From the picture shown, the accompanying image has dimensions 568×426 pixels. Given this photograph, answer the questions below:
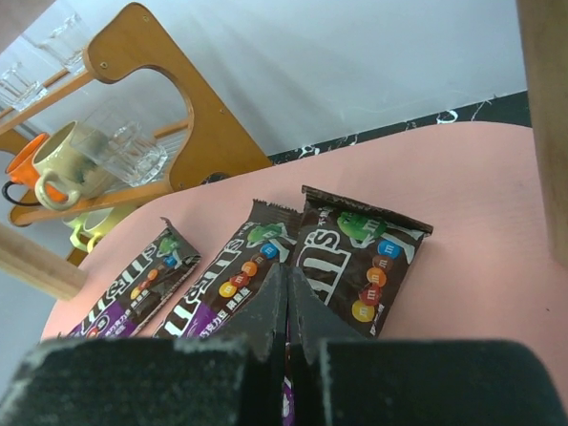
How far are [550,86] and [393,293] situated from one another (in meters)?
0.087

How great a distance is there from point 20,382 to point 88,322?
0.248 meters

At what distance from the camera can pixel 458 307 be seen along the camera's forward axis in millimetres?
139

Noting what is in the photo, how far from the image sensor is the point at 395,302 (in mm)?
153

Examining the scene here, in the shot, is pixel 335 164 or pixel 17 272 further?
pixel 17 272

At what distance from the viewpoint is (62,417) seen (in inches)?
1.18

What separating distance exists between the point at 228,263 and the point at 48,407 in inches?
6.74

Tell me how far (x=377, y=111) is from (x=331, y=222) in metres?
0.397

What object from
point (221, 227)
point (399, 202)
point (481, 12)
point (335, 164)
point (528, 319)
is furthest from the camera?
point (481, 12)

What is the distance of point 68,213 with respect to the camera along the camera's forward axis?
583mm

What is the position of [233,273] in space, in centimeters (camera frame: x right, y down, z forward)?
(-2.6, 3.1, 19.4)

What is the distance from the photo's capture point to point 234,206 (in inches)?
10.17

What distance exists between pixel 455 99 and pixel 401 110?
0.069m

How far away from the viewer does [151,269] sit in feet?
0.806

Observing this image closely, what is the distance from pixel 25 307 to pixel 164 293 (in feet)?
2.210

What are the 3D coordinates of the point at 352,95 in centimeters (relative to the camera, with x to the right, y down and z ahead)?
(9.4, -16.0, 51.2)

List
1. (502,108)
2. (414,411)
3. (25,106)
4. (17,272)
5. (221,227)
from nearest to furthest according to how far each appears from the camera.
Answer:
(414,411)
(221,227)
(17,272)
(502,108)
(25,106)

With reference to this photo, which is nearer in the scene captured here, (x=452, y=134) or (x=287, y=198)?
(x=452, y=134)

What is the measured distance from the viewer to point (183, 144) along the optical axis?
0.439m

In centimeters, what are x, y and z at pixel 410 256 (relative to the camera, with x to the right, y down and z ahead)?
(5.3, 1.8, 15.6)

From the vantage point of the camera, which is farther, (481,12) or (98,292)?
(481,12)

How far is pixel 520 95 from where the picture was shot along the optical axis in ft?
1.440

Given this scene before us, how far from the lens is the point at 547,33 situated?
93 millimetres
